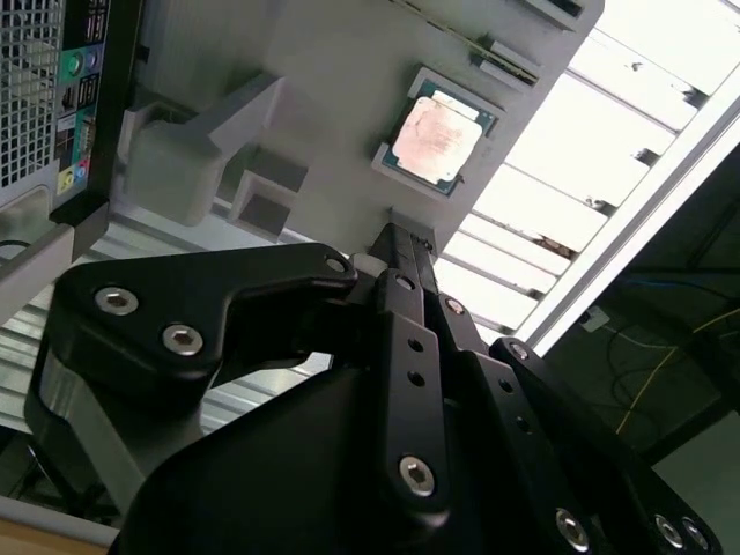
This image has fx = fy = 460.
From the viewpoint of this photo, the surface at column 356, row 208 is 309 millimeters away.
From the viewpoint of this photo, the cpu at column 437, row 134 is 266 millimeters away.
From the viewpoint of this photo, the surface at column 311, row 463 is 68 millimeters away.
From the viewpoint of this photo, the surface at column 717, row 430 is 1512 millimeters away.
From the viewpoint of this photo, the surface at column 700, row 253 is 1167 millimeters away.
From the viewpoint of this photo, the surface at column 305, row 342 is 115 millimeters away.
